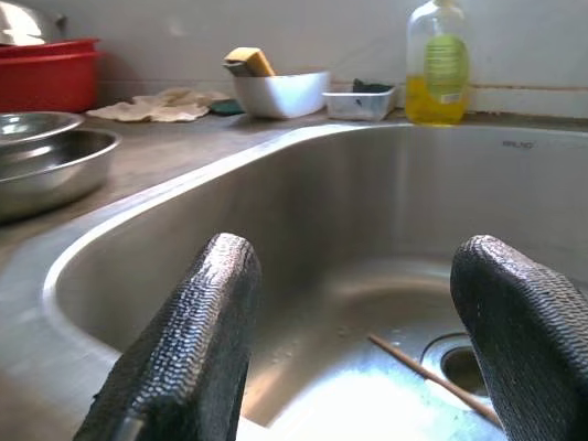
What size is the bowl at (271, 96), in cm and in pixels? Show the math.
Physical size ≈ 10.7 cm
Edge pixels: (238, 99), (322, 93)
Apparent size = √((322 - 238)² + (99 - 93)²) = 84 px
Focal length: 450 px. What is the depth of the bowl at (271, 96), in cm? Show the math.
Distance from the camera = focal length · physical size / apparent size = 450 · 10.7 / 84 = 57.3 cm
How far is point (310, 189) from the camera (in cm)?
46.7
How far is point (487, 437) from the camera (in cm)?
35.7
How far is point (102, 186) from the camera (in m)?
0.344
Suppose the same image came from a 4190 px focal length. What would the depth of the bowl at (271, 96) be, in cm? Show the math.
Distance from the camera = focal length · physical size / apparent size = 4190 · 10.7 / 84 = 533.7 cm
